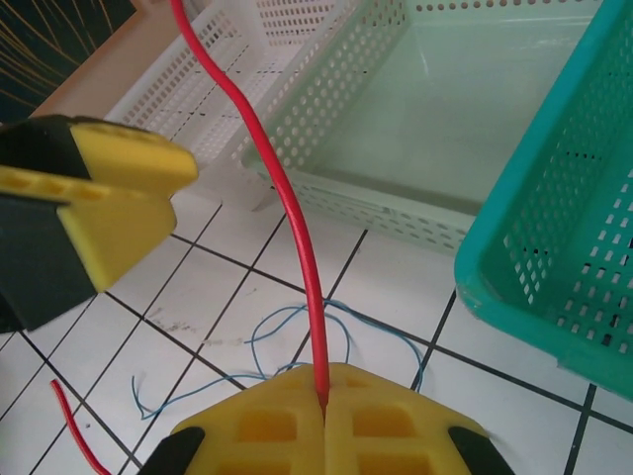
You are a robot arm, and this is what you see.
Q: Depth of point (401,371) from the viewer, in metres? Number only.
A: 0.293
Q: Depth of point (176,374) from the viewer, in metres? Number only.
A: 0.373
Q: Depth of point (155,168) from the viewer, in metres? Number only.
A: 0.202
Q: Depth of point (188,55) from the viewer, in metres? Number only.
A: 0.554
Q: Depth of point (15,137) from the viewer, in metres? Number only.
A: 0.180
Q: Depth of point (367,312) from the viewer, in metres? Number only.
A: 0.329
